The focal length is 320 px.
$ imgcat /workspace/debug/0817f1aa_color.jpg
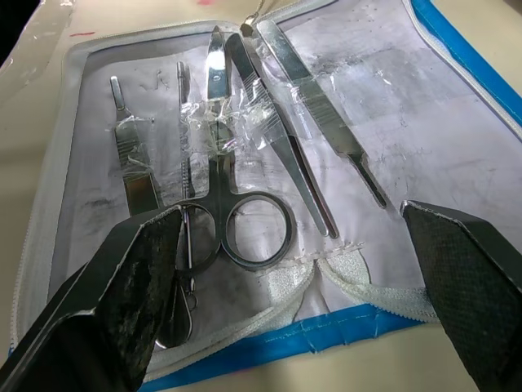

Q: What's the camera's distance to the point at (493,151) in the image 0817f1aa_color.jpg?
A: Maybe 10.4 centimetres.
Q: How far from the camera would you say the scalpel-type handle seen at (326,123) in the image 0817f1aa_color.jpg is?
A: Close to 12.0 centimetres.
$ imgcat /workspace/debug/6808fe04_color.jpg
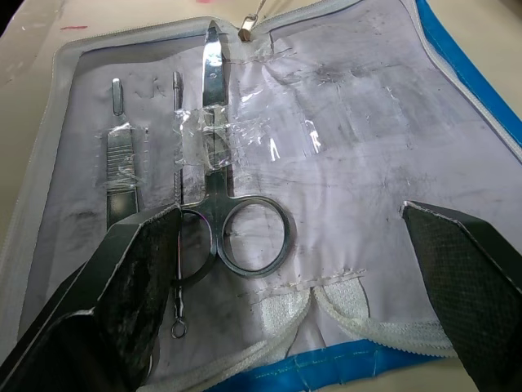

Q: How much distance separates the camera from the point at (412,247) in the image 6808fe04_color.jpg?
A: That's 9.3 centimetres.
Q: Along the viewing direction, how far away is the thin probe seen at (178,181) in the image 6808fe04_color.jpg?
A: About 11.2 centimetres from the camera.
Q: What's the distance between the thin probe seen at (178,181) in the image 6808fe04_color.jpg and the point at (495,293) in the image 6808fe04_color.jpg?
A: About 9.3 centimetres.
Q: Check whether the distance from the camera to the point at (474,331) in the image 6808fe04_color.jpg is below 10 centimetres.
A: yes
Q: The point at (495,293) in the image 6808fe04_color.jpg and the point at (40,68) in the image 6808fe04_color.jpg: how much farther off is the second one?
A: That's about 9.7 centimetres.
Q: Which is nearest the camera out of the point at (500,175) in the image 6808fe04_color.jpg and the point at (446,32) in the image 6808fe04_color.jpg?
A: Closer: the point at (500,175) in the image 6808fe04_color.jpg
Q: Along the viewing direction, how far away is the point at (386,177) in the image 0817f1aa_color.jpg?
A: Roughly 10.4 centimetres from the viewpoint.
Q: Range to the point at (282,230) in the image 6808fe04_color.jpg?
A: I'd say 10.0 centimetres.
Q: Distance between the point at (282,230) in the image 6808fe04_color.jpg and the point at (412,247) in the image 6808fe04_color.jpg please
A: Approximately 3.9 centimetres.
